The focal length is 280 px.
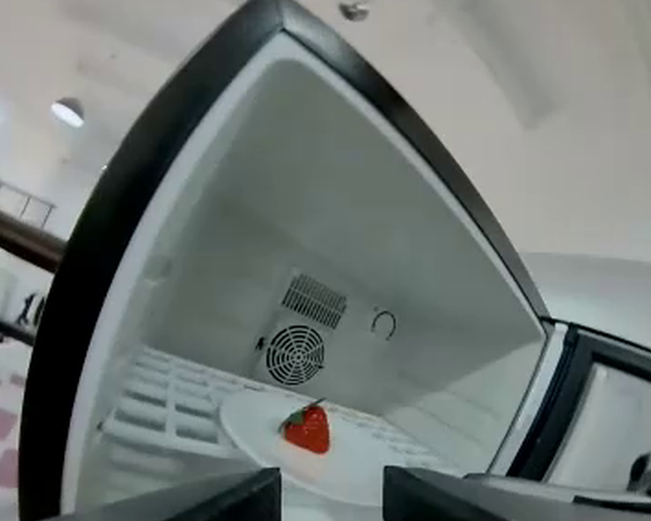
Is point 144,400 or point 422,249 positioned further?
point 422,249

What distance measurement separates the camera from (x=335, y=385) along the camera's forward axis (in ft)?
1.19

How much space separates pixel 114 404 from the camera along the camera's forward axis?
0.391ft

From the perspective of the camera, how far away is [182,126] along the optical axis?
98mm

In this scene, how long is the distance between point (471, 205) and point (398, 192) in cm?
4.8

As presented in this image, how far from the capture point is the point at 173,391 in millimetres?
174

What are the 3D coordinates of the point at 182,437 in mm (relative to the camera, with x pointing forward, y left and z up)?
(123, 82, -94)

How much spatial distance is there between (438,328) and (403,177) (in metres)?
0.28

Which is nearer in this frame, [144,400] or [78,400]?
[78,400]

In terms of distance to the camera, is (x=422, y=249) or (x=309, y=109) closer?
(x=309, y=109)

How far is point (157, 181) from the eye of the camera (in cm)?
9.4

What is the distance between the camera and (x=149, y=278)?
11.5cm

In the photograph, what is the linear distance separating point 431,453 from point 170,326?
34.6 cm

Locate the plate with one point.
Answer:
[267,422]

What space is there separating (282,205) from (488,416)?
1.065 feet

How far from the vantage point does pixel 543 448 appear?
0.19 metres

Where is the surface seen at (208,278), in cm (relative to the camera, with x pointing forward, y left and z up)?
(28.8, 12.5, -1.6)

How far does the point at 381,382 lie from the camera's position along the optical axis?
399 mm
